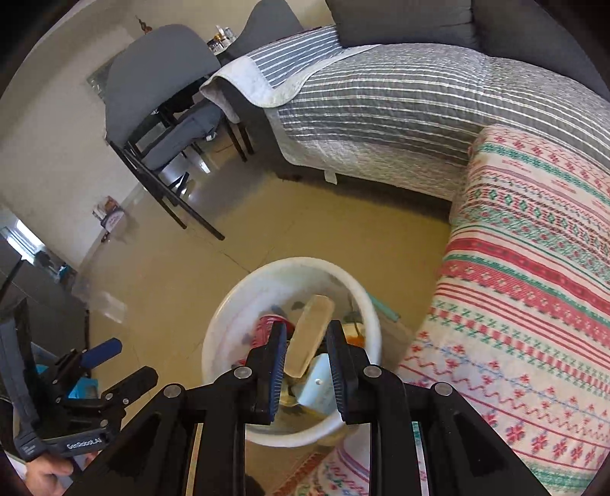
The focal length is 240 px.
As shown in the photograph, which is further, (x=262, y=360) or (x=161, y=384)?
(x=161, y=384)

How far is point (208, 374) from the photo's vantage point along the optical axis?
0.696 ft

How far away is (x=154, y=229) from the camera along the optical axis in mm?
1256

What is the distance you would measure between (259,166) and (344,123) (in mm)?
735

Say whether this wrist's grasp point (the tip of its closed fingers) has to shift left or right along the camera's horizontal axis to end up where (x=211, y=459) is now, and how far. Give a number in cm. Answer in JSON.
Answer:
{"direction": "left", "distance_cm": 2.5}

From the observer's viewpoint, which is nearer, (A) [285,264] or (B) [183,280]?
(A) [285,264]

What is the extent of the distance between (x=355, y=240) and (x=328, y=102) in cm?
35.7

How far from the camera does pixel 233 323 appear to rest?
0.265 metres

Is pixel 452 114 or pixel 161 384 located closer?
pixel 452 114

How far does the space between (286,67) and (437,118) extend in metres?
0.517

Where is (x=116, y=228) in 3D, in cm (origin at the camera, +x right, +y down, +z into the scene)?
(-211.7, -44.2, 194.9)

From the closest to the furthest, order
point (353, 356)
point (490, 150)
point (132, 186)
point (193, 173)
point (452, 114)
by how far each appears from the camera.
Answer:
point (353, 356)
point (490, 150)
point (452, 114)
point (193, 173)
point (132, 186)

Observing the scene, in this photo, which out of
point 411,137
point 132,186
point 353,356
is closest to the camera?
point 353,356

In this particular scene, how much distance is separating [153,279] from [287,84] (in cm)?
98.1

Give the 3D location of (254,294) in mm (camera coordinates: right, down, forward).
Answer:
(-62, 31, 270)

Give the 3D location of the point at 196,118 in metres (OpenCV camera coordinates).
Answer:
(-0.361, -0.489, 0.595)

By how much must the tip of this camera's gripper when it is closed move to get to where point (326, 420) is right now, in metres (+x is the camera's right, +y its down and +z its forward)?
(0.013, 0.075, 0.017)

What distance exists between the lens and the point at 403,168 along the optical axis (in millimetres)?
450

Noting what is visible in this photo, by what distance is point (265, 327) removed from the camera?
288mm

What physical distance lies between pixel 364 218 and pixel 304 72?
0.451m

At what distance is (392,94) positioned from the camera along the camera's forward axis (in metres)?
0.319

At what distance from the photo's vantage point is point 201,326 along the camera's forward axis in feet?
2.184

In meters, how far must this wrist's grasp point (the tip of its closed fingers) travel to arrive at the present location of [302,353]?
0.109

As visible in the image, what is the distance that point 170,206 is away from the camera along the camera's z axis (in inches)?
47.20

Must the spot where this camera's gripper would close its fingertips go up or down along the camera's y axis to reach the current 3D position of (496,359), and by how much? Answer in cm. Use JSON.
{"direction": "down", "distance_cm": 2.4}

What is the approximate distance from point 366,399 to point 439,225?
584 mm

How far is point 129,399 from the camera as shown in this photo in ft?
0.365
